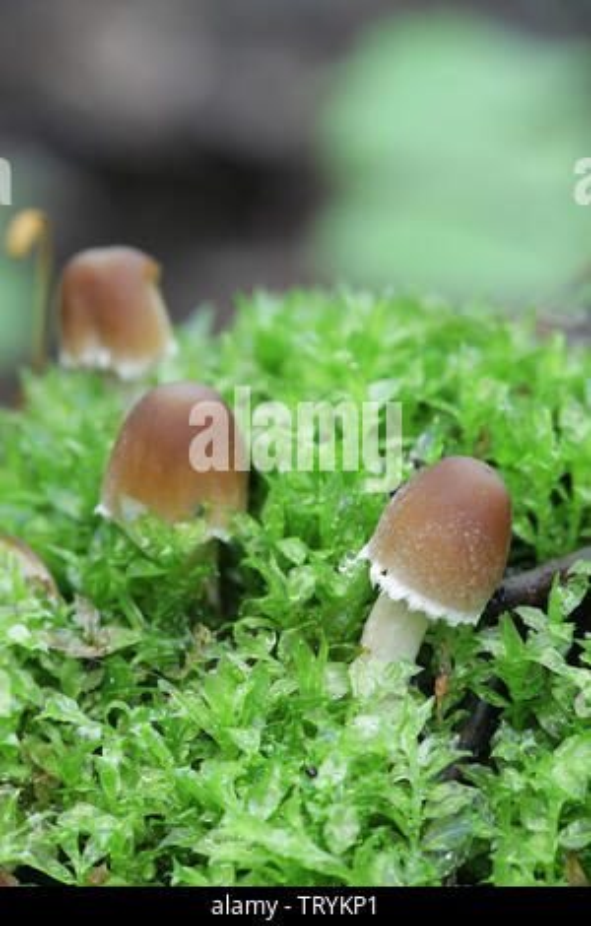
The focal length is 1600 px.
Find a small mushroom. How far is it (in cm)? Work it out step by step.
Position in the image: (436, 554)
Edges: (381, 659), (483, 463)
Size in the image = √((483 - 381)² + (659 - 463)²) = 221 px
Physical size ≈ 2.5 cm
Depth = focal length · physical size / size in the image = 1600 · 2.5 / 221 = 18.1 cm
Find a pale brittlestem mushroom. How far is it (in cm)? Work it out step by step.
Position in the image: (178, 462)
Edges: (160, 517), (207, 387)
Size in the image = √((207 - 160)² + (517 - 387)²) = 138 px
Physical size ≈ 1.8 cm
Depth = focal length · physical size / size in the image = 1600 · 1.8 / 138 = 20.9 cm
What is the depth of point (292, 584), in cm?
19.4
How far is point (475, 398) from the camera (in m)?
0.22
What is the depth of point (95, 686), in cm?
20.0
